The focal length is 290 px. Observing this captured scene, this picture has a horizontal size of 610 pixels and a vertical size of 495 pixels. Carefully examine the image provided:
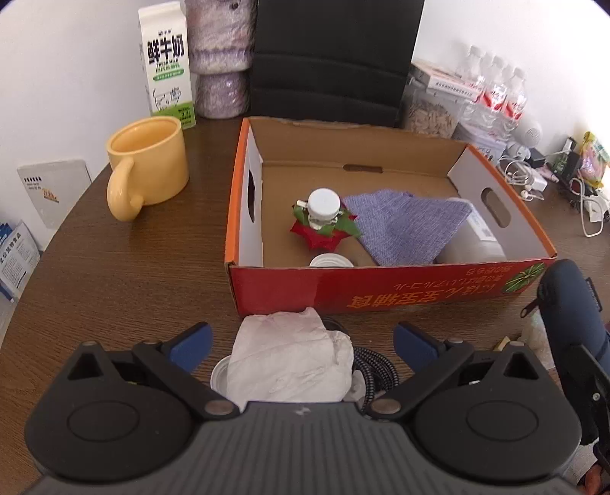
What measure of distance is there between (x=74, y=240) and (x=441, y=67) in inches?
26.69

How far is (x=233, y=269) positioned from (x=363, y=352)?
10.2 cm

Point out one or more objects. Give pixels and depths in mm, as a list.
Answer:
- tissue (290, 362): 163 mm

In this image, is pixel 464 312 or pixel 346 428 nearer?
pixel 346 428

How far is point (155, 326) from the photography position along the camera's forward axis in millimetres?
214

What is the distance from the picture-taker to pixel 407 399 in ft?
0.201

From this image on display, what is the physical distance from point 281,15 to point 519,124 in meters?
0.559

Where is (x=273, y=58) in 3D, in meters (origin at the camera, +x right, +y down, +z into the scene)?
(-0.049, -0.322, 0.385)

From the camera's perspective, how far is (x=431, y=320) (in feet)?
0.797

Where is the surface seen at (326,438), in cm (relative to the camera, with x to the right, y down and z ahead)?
(0.5, 3.7, 4.9)

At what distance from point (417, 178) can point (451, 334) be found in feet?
0.821

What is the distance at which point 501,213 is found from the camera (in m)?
0.305

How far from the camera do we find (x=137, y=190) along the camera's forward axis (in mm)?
280

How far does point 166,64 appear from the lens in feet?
1.096

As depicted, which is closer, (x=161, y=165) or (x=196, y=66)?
(x=161, y=165)

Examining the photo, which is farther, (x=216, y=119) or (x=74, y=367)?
(x=216, y=119)

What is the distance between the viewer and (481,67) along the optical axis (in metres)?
0.405

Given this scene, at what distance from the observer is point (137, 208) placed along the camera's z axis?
0.276 metres
